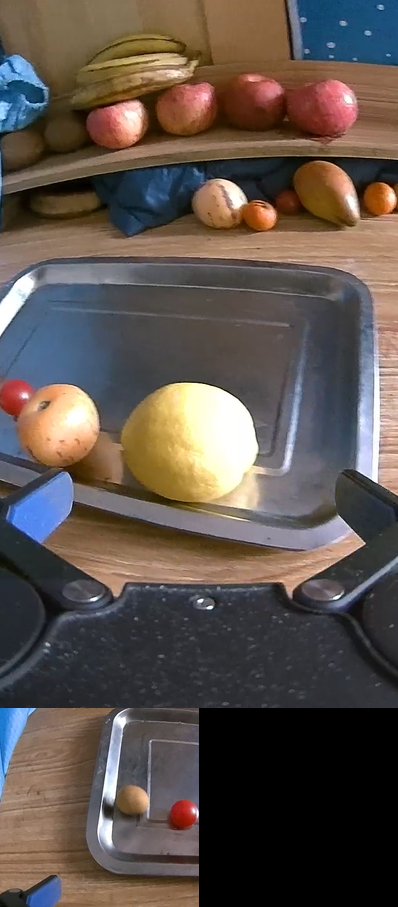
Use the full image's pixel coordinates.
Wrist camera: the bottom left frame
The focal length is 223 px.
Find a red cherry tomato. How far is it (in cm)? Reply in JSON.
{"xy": [184, 814], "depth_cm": 19.8}
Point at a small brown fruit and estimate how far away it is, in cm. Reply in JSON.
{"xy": [132, 803], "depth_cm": 20.2}
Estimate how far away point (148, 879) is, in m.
0.19
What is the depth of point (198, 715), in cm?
25.1
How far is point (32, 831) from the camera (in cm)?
21.5
